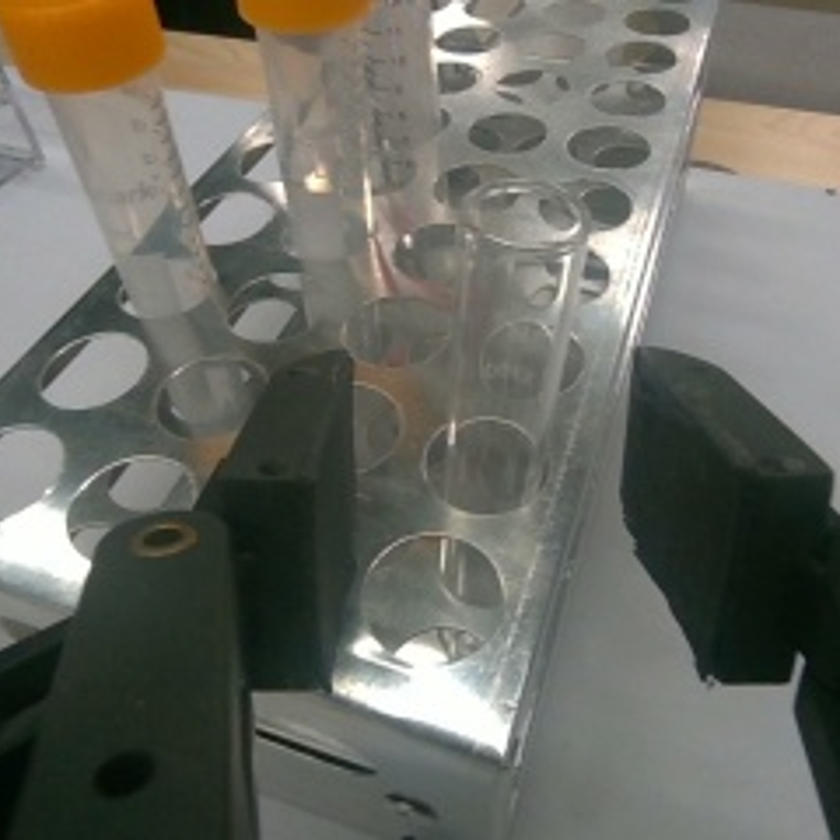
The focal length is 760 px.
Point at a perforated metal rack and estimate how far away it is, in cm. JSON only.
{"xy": [568, 75], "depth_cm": 19.4}
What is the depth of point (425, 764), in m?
0.098
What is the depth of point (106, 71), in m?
0.105
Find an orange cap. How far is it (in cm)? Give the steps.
Position in the image: (85, 43)
Opposite edges: (12, 47), (162, 47)
Span in the image = 162 - 12 = 150 px
True span ≈ 2.0 cm
Distance from the camera = focal length · true span / span in the image = 760 · 2.0 / 150 = 10.1 cm
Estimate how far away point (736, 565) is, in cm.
7.5
